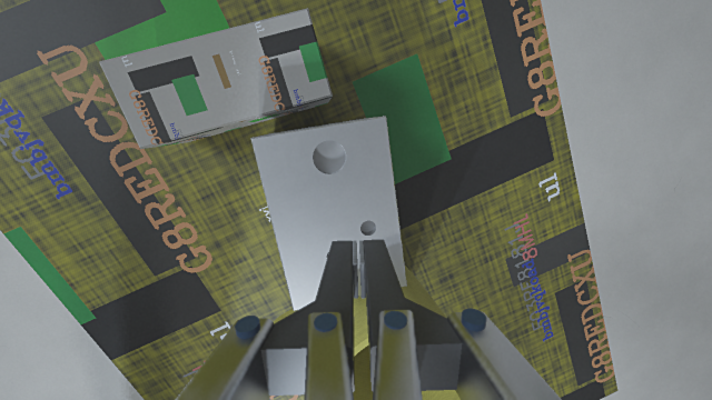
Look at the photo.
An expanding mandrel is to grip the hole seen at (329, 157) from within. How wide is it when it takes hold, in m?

0.015

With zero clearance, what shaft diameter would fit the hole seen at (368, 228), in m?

0.008

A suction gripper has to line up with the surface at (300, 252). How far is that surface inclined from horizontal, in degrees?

0

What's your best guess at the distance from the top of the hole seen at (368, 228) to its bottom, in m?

0.005

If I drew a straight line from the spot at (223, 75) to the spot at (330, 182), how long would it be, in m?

0.069

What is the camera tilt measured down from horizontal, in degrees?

74

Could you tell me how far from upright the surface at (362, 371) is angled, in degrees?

2

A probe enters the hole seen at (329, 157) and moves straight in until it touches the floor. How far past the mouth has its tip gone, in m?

0.004

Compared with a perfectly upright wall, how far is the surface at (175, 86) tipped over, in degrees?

90

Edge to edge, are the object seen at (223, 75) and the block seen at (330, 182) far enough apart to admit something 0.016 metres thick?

No.

